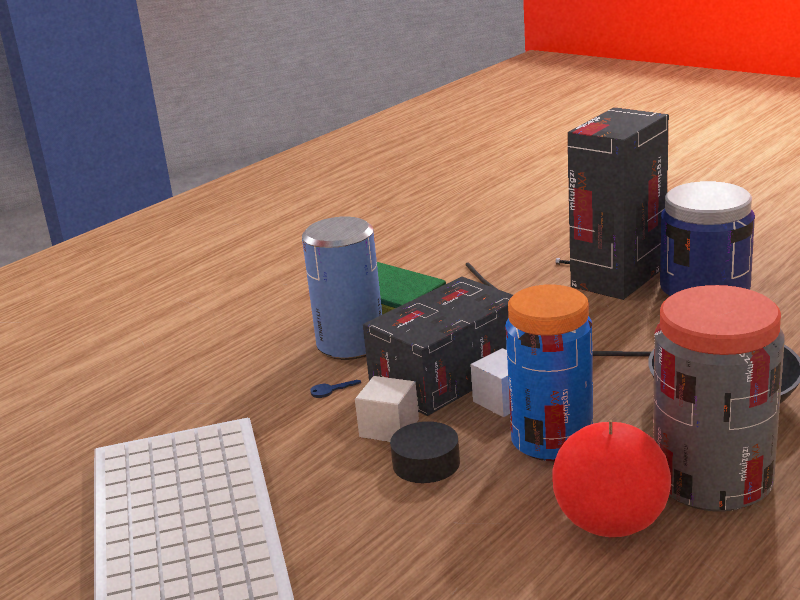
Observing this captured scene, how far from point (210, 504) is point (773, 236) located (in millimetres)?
709

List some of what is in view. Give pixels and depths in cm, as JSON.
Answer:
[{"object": "jar", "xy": [548, 368], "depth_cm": 82.4}]

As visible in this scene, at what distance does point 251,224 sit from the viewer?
1.382 m

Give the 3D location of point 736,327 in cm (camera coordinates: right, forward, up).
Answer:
(22.4, 73.9, -1.8)

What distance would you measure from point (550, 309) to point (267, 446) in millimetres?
269

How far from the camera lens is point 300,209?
1415 mm

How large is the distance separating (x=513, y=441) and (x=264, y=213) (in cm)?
63.4

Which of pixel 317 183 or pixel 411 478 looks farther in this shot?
pixel 317 183

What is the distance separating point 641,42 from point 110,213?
2243 millimetres

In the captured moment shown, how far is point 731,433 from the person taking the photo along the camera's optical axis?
0.758m

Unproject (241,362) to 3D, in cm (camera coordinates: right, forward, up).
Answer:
(-15.1, 105.8, -6.0)

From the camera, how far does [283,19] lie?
4.338 m

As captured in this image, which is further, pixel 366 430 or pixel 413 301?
pixel 413 301

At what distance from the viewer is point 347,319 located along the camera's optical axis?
1022 mm

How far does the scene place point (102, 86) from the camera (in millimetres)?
3539

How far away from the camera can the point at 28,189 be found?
4165mm

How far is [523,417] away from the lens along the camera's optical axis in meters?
0.855

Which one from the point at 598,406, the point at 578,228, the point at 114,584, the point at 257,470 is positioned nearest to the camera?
the point at 114,584
